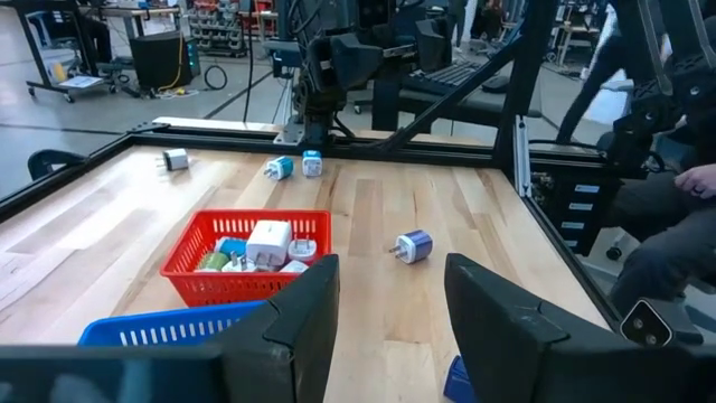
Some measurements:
which way should the red basket at (205, 289) move sideways to be horizontally centered in the image? one word please. Return JSON.
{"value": "right"}
State whether the white plug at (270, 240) appears to the right or left of the fingertips in the image. Return JSON.
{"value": "left"}
